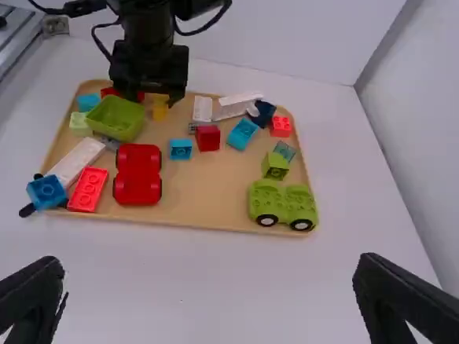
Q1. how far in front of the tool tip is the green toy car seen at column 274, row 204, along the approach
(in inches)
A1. 10.9 inches

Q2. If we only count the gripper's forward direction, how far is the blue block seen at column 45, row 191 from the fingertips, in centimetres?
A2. 24.0 centimetres

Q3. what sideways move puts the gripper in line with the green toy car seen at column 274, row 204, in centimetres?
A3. 8.7 centimetres to the right

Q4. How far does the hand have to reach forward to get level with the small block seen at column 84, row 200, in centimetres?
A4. 24.8 centimetres

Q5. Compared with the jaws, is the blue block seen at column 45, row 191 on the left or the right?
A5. left

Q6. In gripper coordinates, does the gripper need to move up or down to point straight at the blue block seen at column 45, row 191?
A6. down

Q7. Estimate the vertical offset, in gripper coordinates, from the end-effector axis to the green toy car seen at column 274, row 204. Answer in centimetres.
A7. 16.3 centimetres down

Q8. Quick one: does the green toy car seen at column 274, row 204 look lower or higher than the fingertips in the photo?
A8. higher

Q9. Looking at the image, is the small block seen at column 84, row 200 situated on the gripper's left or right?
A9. left

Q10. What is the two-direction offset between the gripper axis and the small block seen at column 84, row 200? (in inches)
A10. 6.1 inches to the left, then 5.5 inches down

